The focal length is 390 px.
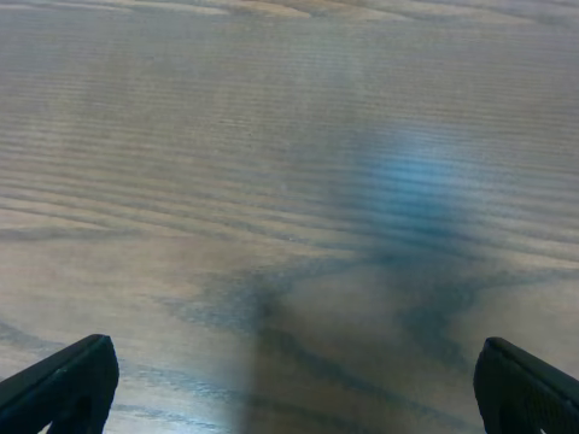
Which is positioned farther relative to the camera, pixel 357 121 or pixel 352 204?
pixel 357 121

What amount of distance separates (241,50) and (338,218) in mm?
144

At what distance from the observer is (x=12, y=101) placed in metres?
0.264

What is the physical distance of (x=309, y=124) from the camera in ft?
0.792

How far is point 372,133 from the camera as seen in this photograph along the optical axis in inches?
9.29

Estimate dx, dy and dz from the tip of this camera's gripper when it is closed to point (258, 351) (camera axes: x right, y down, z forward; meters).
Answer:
(-0.014, 0.030, 0.091)

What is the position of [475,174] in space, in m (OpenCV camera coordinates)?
(0.106, -0.024, 0.220)

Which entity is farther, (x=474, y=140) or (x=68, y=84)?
(x=68, y=84)

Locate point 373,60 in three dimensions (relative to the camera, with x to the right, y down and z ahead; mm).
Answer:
(56, -104, 261)

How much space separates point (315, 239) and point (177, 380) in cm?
9.6

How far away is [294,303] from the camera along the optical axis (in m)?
0.195

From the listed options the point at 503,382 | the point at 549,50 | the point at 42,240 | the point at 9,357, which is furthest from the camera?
the point at 549,50

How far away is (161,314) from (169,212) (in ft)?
0.186

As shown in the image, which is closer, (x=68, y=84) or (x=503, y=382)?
(x=503, y=382)

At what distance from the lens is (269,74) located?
0.857ft

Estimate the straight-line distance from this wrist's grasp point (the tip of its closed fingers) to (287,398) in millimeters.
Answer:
95

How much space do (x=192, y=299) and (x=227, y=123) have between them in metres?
0.111

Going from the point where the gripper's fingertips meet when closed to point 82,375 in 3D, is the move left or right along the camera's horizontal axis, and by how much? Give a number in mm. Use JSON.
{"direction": "left", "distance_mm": 43}

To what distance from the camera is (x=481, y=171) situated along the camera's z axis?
221 mm

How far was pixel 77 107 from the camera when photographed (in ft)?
0.847

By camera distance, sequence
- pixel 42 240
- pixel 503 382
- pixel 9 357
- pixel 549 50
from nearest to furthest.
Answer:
pixel 503 382, pixel 9 357, pixel 42 240, pixel 549 50

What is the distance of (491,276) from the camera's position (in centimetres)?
19.5

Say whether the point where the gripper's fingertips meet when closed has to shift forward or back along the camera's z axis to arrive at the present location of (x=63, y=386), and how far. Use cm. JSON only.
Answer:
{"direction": "back", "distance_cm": 2.0}

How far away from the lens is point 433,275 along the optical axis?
0.197 m

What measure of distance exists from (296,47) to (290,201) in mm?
120

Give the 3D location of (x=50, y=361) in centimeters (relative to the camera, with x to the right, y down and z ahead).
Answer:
(-4.7, 2.8, 7.7)

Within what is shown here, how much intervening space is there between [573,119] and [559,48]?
2.33 inches
